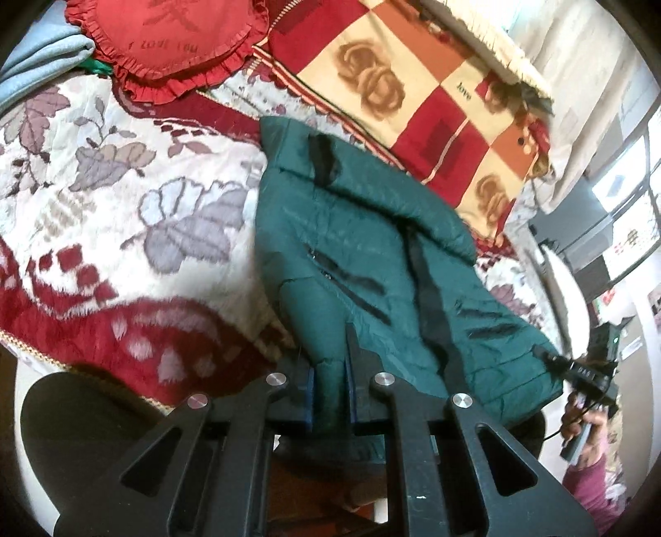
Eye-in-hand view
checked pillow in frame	YES
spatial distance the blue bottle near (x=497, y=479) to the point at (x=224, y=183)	no blue bottle in view
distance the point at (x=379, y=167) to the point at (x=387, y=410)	38.0 cm
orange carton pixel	no orange carton visible
